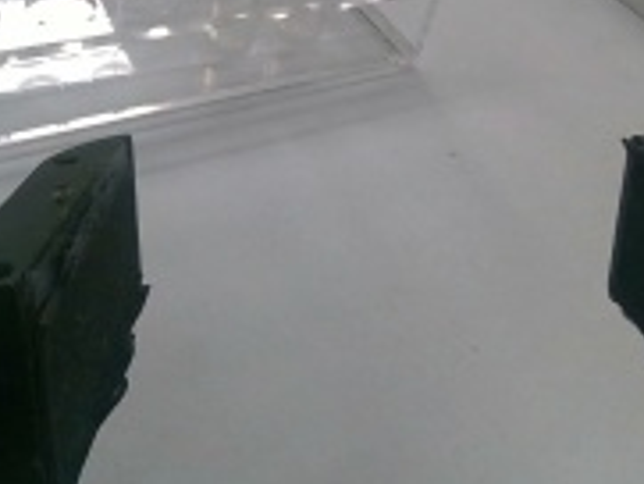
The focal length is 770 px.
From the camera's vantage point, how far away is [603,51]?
284 mm

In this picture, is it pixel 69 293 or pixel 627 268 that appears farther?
pixel 627 268

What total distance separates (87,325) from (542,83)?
0.218 meters

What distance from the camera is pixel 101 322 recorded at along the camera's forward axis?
0.274 feet

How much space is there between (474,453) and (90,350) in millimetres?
109

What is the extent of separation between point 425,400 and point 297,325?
0.033 m

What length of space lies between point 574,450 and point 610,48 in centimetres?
17.3

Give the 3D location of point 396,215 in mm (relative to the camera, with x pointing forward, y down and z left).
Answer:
(209, -7, -20)

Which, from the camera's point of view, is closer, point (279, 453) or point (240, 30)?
point (279, 453)

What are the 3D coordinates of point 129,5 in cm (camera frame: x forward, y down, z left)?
(18.9, -6.0, 4.9)

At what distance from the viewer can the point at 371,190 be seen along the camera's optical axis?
0.698ft

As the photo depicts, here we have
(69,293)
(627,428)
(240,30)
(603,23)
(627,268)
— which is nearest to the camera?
(69,293)

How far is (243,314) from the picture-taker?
0.178 m

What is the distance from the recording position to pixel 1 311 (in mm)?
66

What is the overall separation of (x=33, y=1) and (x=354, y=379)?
0.115 m

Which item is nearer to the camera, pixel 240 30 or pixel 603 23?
pixel 240 30

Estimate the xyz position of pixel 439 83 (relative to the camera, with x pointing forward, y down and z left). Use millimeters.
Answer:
(251, -52, -38)

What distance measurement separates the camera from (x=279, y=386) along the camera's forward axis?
0.552 ft

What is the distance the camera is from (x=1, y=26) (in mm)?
178

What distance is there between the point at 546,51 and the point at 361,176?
0.348 ft

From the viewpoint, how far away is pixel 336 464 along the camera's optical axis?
0.160 meters

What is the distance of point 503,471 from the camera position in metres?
0.166

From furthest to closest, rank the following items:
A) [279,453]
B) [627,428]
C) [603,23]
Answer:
1. [603,23]
2. [627,428]
3. [279,453]
